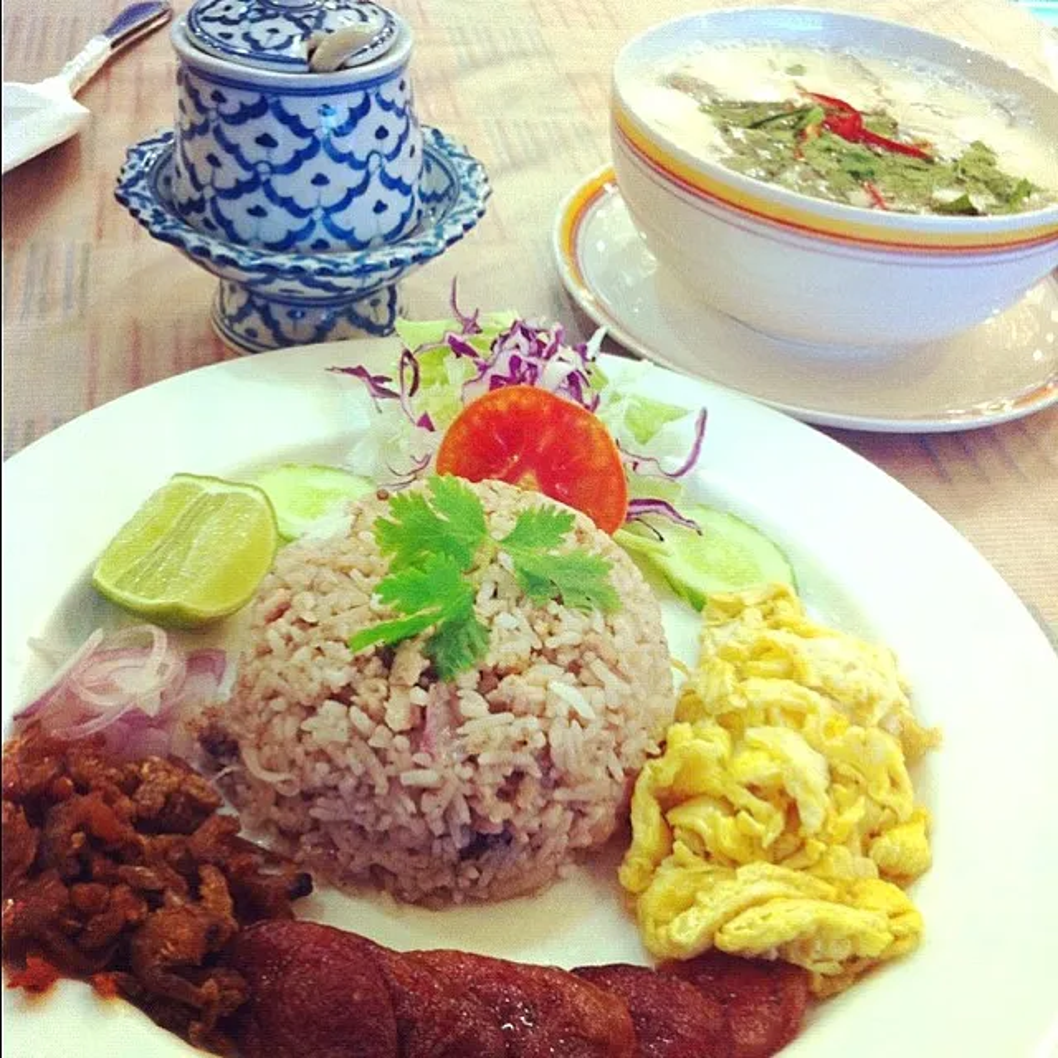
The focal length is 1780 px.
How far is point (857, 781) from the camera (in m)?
0.428
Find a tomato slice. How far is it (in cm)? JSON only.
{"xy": [539, 452], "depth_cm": 50.8}
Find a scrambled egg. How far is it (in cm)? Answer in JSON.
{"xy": [782, 800], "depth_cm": 42.3}
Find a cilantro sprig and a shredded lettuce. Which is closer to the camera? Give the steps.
Cilantro sprig: at (452, 559), depth: about 43.2 cm
Shredded lettuce: at (516, 362), depth: about 52.6 cm
Comparison: 43.2 < 52.6
Closer: cilantro sprig
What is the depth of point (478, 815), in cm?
42.6
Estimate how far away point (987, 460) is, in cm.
53.3
